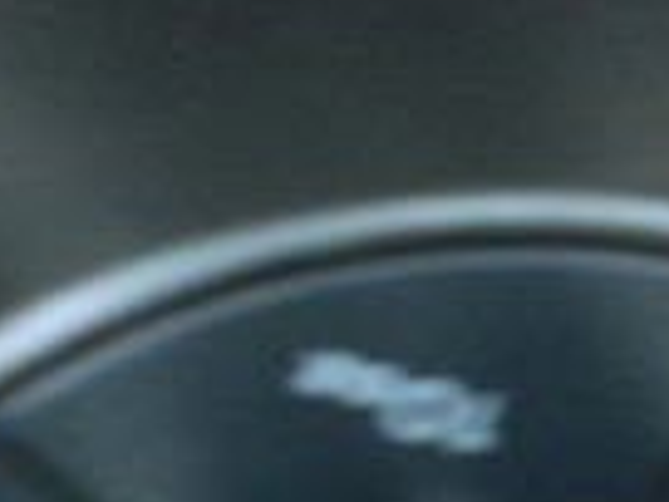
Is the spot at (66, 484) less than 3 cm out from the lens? No.
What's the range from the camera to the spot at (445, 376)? 6.1 cm.
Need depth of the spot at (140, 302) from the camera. 5.8 cm.
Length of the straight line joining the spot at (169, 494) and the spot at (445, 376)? 1.2 cm.
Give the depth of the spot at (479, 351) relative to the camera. 6.0 cm.
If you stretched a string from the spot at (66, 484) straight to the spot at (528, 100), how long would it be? 2.4 cm.
